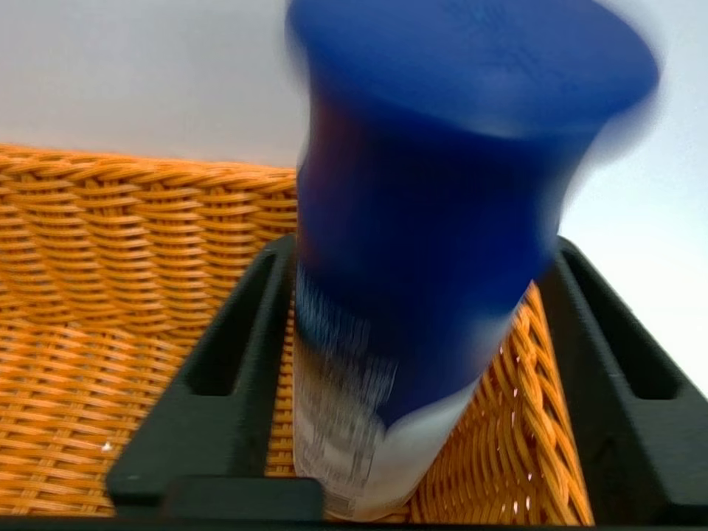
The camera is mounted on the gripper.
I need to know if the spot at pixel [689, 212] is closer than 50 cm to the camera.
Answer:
yes
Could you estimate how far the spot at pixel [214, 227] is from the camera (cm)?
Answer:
Looks like 20.2 cm.
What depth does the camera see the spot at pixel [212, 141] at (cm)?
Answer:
About 19.3 cm.
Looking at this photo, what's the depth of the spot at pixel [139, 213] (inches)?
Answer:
Roughly 7.8 in from the viewpoint.
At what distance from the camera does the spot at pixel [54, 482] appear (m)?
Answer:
I'd say 0.188 m.
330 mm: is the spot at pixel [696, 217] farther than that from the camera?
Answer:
no
